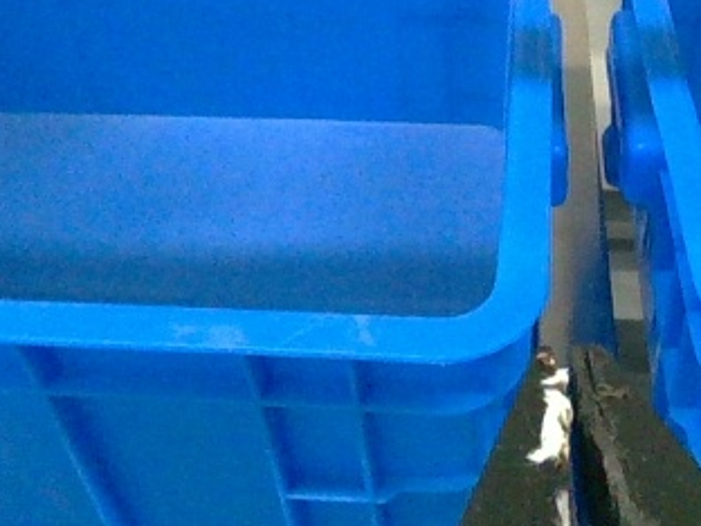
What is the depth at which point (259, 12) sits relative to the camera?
0.53 m

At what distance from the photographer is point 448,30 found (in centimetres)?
51.3

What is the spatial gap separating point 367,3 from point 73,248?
214 millimetres

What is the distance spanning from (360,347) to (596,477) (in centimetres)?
15.1

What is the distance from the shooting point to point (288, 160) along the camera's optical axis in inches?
21.94

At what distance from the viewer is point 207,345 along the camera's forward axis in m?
0.24

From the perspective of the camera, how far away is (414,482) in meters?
0.29

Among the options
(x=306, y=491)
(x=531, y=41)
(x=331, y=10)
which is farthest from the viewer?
(x=331, y=10)

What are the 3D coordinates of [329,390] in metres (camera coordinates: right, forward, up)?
(-0.006, 0.260, -0.035)

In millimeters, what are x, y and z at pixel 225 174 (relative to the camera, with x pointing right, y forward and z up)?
(-74, 556, 55)

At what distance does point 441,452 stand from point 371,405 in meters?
0.04

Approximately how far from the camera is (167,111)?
1.945ft

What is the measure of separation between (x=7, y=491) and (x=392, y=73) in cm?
31.6

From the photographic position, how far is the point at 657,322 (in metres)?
0.35

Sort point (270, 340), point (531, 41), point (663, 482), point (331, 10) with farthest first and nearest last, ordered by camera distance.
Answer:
point (331, 10) > point (531, 41) > point (270, 340) > point (663, 482)

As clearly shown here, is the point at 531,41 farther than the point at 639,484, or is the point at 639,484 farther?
the point at 531,41

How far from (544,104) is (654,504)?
0.26 meters

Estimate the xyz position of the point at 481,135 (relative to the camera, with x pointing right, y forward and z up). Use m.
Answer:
(0.080, 0.552, 0.079)

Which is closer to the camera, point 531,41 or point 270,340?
point 270,340

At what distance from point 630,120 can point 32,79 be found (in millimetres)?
406

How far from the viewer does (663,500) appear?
0.244 feet

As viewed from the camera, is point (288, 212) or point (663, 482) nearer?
point (663, 482)

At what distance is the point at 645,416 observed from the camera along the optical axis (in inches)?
3.32
